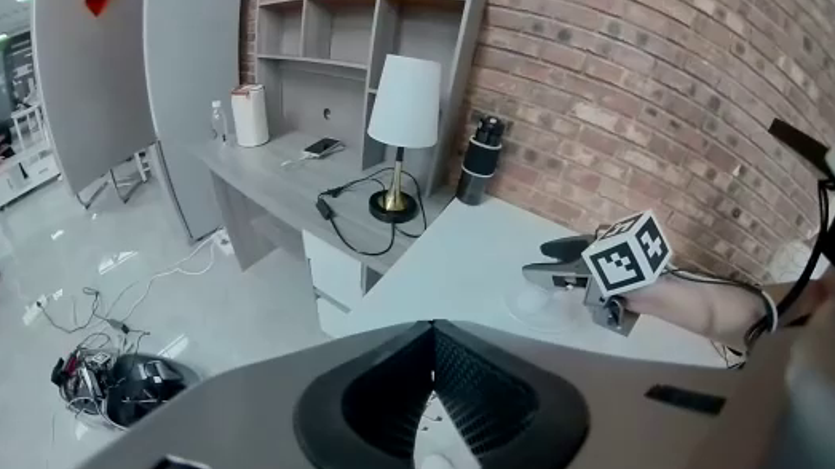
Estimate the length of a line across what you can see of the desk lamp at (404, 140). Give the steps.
Actual size ≈ 12.8 cm
Endpoints: (371, 135), (431, 145)
Size in the image = √((431 - 371)² + (145 - 135)²) = 61 px
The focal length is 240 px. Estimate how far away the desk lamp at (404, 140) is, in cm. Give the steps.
Depth = focal length · actual size / size in the image = 240 · 12.8 / 61 = 50.4 cm
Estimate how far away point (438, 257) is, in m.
0.51
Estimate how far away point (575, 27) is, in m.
0.49
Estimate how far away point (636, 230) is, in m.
0.22
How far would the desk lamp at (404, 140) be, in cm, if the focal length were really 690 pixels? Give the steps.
Depth = focal length · actual size / size in the image = 690 · 12.8 / 61 = 144.8 cm
